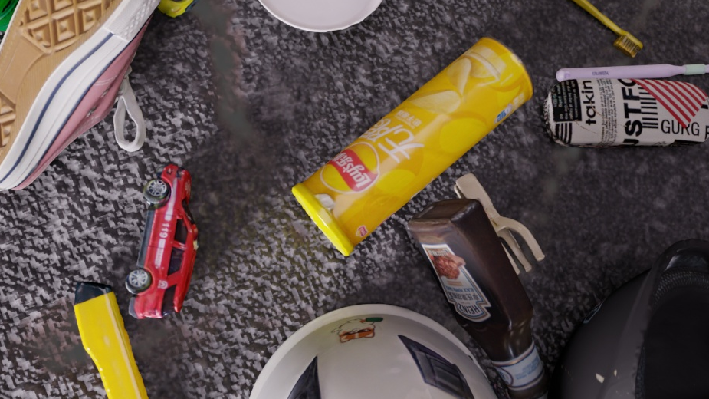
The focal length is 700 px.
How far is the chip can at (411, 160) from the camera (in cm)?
59.1
